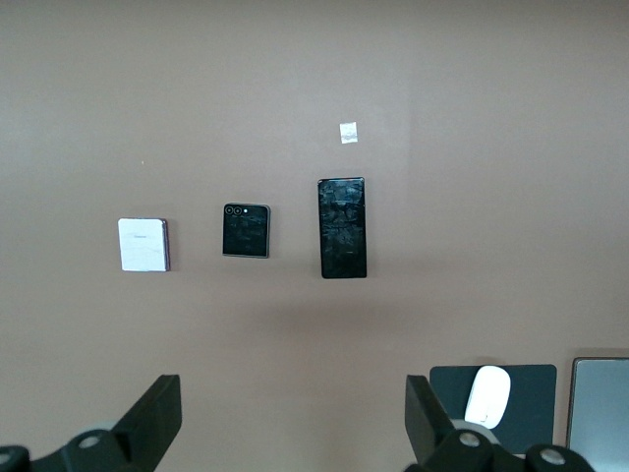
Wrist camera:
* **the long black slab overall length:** 15.6 cm
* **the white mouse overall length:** 10.3 cm
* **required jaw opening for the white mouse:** 6.3 cm
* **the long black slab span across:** 7.0 cm
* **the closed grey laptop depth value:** 62.4 cm
